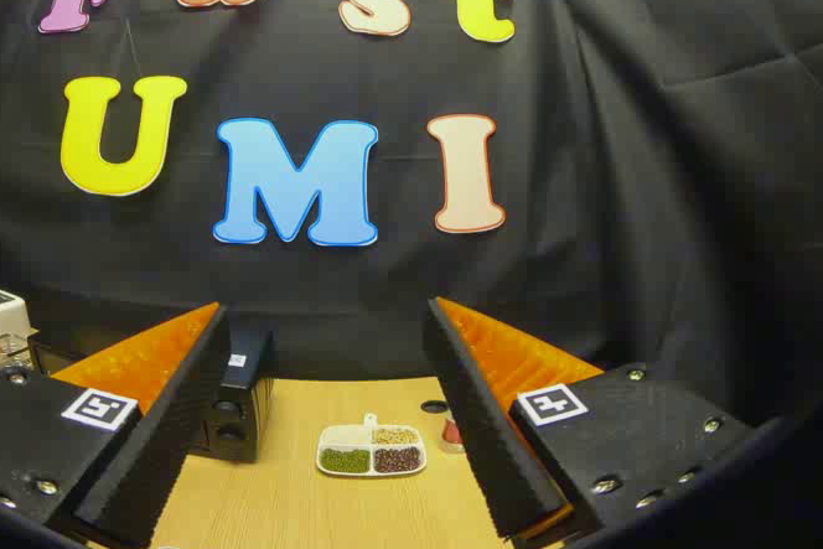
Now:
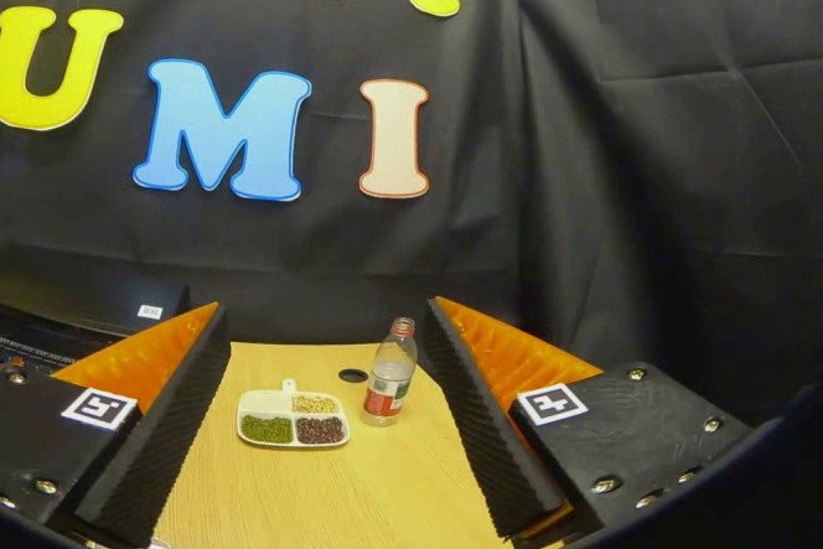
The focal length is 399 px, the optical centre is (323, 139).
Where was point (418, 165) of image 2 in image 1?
[492, 197]
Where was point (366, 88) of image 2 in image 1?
[432, 126]
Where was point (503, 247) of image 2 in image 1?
[585, 270]
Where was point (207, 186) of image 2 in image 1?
[286, 237]
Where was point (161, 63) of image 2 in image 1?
[229, 124]
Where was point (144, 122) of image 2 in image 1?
[219, 181]
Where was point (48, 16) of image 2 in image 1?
[113, 86]
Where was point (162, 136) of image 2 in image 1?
[238, 194]
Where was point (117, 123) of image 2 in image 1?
[193, 184]
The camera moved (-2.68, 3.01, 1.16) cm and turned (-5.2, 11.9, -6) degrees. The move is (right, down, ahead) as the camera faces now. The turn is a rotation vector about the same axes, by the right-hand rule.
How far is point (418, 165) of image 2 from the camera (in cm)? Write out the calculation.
Match in image 1: (492, 197)
Lens distortion: too large to triangulate
Estimated depth: about 83.4 cm
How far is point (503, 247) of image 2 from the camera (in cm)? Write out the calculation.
Match in image 1: (585, 270)
Lens distortion: too large to triangulate
Estimated depth: about 85.7 cm
